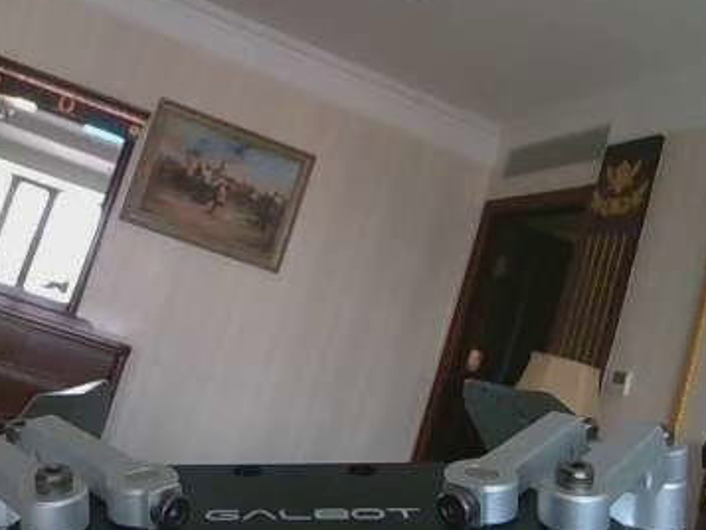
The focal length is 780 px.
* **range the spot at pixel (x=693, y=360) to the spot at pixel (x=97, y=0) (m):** 2.77
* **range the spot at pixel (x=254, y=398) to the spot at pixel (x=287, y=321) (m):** 0.39
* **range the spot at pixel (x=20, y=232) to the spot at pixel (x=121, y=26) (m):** 1.04
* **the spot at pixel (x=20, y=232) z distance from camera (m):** 3.22
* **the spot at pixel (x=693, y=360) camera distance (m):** 2.61
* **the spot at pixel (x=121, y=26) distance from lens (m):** 3.42
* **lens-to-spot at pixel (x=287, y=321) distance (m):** 3.72
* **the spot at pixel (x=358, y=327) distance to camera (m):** 3.85
